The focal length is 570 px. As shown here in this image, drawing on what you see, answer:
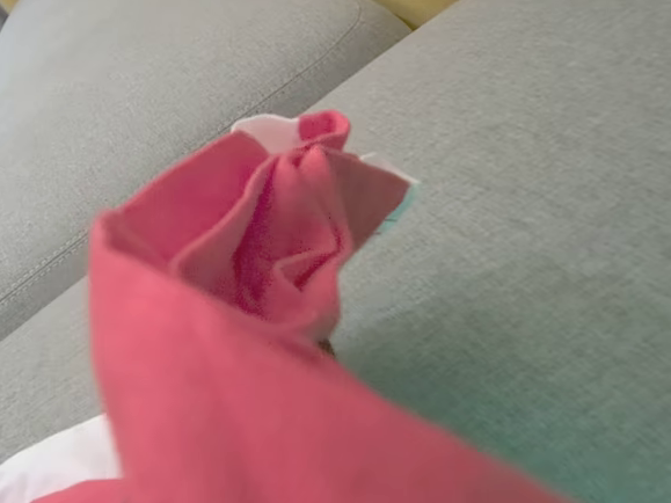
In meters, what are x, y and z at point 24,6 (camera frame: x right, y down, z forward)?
(-1.043, -0.830, 1.785)

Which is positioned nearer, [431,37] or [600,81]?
[600,81]

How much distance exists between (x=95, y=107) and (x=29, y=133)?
10.8 centimetres

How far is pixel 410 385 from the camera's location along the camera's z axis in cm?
16.3

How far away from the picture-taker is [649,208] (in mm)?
174

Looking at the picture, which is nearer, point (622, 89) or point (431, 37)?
point (622, 89)

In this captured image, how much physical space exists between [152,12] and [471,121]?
23.59 inches

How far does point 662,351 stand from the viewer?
14.4 cm

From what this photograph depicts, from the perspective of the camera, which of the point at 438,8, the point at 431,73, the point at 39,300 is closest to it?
the point at 431,73

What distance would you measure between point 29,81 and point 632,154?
80.6cm

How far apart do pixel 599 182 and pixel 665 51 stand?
7.1 centimetres

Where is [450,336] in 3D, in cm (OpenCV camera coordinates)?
(3.2, 2.4, 16.9)

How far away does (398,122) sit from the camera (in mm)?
269

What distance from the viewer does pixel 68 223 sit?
0.45m

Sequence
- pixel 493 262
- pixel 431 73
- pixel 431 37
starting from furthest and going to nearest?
pixel 431 37, pixel 431 73, pixel 493 262

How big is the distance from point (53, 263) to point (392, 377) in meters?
0.37

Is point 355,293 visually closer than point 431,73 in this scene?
Yes

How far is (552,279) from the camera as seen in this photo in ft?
0.56

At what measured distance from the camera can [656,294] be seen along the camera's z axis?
0.15m

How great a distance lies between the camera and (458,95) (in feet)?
0.86

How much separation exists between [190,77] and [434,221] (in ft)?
1.19

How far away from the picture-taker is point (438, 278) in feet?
0.61

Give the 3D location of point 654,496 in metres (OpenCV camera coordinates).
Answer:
(0.064, 0.050, 0.124)
